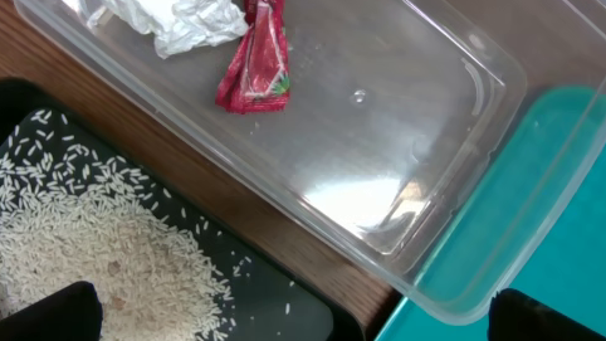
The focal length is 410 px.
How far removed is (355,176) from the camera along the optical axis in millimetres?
290

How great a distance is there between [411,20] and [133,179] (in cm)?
22.6

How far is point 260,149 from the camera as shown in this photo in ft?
0.921

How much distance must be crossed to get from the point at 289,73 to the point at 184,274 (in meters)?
0.154

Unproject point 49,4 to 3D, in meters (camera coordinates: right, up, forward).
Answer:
(-0.166, 0.109, 0.261)

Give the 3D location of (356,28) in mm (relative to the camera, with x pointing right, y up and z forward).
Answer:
(38, 103, 293)

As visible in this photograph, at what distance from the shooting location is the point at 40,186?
257 mm

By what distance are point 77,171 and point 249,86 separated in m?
0.125

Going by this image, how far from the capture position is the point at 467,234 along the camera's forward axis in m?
0.298

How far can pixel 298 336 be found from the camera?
28.0cm

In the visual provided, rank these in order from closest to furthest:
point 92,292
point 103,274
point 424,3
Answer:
point 92,292
point 103,274
point 424,3

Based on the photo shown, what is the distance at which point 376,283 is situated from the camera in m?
0.292

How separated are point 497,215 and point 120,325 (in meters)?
0.272

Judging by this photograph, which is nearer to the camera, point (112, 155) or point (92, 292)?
point (92, 292)

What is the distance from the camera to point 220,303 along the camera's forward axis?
10.71 inches

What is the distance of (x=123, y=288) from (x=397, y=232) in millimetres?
188

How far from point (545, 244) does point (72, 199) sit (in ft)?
1.105

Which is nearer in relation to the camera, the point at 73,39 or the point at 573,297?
the point at 73,39

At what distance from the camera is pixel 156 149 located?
0.272 metres

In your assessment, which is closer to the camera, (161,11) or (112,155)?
(161,11)

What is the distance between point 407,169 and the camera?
295 millimetres

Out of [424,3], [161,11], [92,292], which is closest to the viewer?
[92,292]

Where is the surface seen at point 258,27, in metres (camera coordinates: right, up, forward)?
(-0.027, 0.086, 0.243)
